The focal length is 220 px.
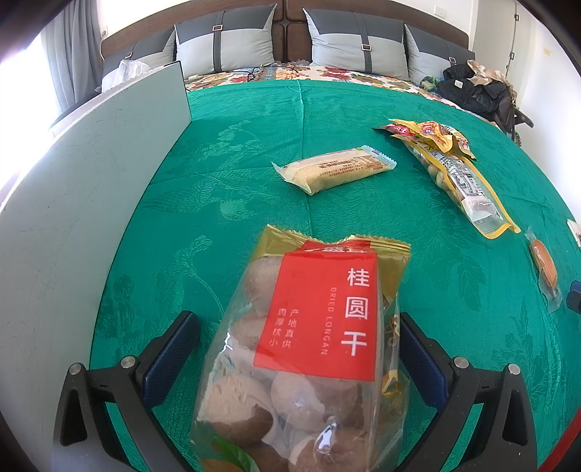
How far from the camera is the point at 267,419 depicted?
0.05m

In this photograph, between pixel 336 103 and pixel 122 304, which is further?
pixel 336 103

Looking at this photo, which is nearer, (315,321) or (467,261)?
(315,321)

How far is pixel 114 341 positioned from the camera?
99mm

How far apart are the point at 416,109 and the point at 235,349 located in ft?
1.56

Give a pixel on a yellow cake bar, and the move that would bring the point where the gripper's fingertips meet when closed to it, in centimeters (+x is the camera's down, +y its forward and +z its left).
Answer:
[333,171], offset (-9.3, 2.8, -3.1)

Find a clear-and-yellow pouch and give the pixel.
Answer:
(461, 181)

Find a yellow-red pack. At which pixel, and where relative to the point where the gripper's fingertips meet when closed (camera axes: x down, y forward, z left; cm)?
(431, 132), offset (-14.4, 2.9, -13.0)

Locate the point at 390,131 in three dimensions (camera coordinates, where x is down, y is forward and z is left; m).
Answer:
(-0.148, 0.235, -0.123)

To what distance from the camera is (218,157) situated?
0.20 m

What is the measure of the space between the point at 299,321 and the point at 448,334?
0.331 ft

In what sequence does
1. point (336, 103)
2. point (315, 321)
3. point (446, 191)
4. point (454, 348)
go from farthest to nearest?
point (336, 103), point (446, 191), point (454, 348), point (315, 321)

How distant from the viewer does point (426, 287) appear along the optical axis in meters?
0.12

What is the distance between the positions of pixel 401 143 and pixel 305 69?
2.930 ft

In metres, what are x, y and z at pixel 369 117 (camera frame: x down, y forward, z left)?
(-0.189, 0.268, -0.109)

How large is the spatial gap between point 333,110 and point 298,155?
143 millimetres

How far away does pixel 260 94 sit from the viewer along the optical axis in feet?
1.06

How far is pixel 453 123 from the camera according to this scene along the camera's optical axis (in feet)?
1.02

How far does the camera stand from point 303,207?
0.521 ft

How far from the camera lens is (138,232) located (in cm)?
14.8

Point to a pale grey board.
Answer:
[90,199]
